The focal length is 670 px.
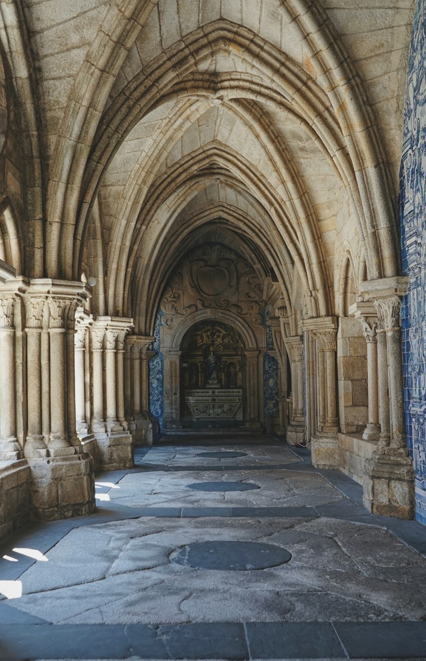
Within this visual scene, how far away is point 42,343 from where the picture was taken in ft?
20.1

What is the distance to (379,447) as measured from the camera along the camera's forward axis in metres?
6.10

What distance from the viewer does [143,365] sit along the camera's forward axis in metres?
12.9

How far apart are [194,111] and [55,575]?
644 centimetres

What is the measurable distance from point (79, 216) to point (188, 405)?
13527 mm

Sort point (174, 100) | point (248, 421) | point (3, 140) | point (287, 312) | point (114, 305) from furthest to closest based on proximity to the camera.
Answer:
point (248, 421) > point (287, 312) > point (114, 305) > point (174, 100) > point (3, 140)

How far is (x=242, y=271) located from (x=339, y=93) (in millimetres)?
11552

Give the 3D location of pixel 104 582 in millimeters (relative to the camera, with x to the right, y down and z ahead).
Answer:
(-637, 1478, 3958)

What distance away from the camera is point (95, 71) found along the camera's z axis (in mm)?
5793

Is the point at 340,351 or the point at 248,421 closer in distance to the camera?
the point at 340,351

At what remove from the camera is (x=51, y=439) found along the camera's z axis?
6.02 m

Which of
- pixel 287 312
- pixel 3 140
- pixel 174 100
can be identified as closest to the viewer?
pixel 3 140

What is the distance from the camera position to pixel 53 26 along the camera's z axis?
5.52 meters

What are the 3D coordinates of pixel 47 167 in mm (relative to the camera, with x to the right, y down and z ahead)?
(-1502, -1483, 6060)

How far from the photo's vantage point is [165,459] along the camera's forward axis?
417 inches

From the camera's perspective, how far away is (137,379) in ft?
41.7

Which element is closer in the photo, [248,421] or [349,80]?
[349,80]

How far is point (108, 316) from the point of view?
9.70 meters

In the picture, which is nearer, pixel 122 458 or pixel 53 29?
pixel 53 29

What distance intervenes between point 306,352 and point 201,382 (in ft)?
29.5

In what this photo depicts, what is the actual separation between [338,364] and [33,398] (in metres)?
4.73

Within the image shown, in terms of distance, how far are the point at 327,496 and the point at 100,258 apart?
475 cm

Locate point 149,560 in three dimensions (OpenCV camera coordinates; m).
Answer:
(-0.42, 1.51, 4.43)
